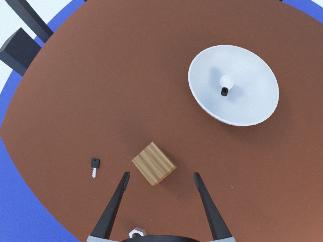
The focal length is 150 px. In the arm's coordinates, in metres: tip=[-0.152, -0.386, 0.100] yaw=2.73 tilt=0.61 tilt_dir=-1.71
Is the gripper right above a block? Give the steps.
Block: pixel (154, 164)
Spot straight below the gripper: (170, 173)
Offset right in the picture ≈ -0.017 m
Offset up in the picture ≈ 0.014 m
Picture right, in the arm's axes = (cos(yaw), sin(yaw)) = (cos(2.73), sin(2.73)) = (-0.916, 0.400)
Picture up, in the arm's axes = (-sin(yaw), cos(yaw)) = (-0.400, -0.916)
Move = offset right × picture right + offset up × picture up = -0.017 × (-0.916, 0.400) + 0.014 × (-0.400, -0.916) = (0.010, -0.020) m
Goal = tip + move = (-0.152, -0.386) + (0.010, -0.020) = (-0.142, -0.406) m
Length of the move = √(0.010² + (-0.020)²) = 0.022 m
Lined up (within 0.02 m)? 0.022 ≥ 0.02, so no
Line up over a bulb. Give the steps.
Bulb: pixel (226, 85)
Spot straight below the gripper: (170, 173)
Offset right in the picture ≈ 0.105 m
Offset up in the picture ≈ 0.142 m
Picture right, in the arm's axes = (cos(yaw), sin(yaw)) = (cos(2.73), sin(2.73)) = (-0.916, 0.400)
Picture up, in the arm's axes = (-sin(yaw), cos(yaw)) = (-0.400, -0.916)
Move = offset right × picture right + offset up × picture up = 0.105 × (-0.916, 0.400) + 0.142 × (-0.400, -0.916) = (-0.153, -0.088) m
Goal = tip + move = (-0.152, -0.386) + (-0.153, -0.088) = (-0.305, -0.474) m
Length of the move = √((-0.153)² + (-0.088)²) = 0.177 m
Lined up before moving (within 0.02 m)? 0.177 ≥ 0.02, so no
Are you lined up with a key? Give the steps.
Key: pixel (95, 166)
Spot straight below the gripper: (170, 173)
Offset right in the picture ≈ -0.143 m
Offset up in the picture ≈ 0.006 m
Picture right, in the arm's axes = (cos(yaw), sin(yaw)) = (cos(2.73), sin(2.73)) = (-0.916, 0.400)
Picture up, in the arm's axes = (-sin(yaw), cos(yaw)) = (-0.400, -0.916)
Move = offset right × picture right + offset up × picture up = -0.143 × (-0.916, 0.400) + 0.006 × (-0.400, -0.916) = (0.129, -0.063) m
Goal = tip + move = (-0.152, -0.386) + (0.129, -0.063) = (-0.023, -0.449) m
Length of the move = √(0.129² + (-0.063)²) = 0.144 m
Lined up (within 0.02 m)? 0.144 ≥ 0.02, so no
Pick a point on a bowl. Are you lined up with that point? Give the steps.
Bowl: pixel (245, 91)
Spot straight below the gripper: (170, 173)
Offset right in the picture ≈ 0.151 m
Offset up in the picture ≈ 0.140 m
Picture right, in the arm's axes = (cos(yaw), sin(yaw)) = (cos(2.73), sin(2.73)) = (-0.916, 0.400)
Picture up, in the arm's axes = (-sin(yaw), cos(yaw)) = (-0.400, -0.916)
Move = offset right × picture right + offset up × picture up = 0.151 × (-0.916, 0.400) + 0.140 × (-0.400, -0.916) = (-0.194, -0.068) m
Goal = tip + move = (-0.152, -0.386) + (-0.194, -0.068) = (-0.346, -0.454) m
Length of the move = √((-0.194)² + (-0.068)²) = 0.206 m
Lined up (within 0.02 m)? 0.206 ≥ 0.02, so no
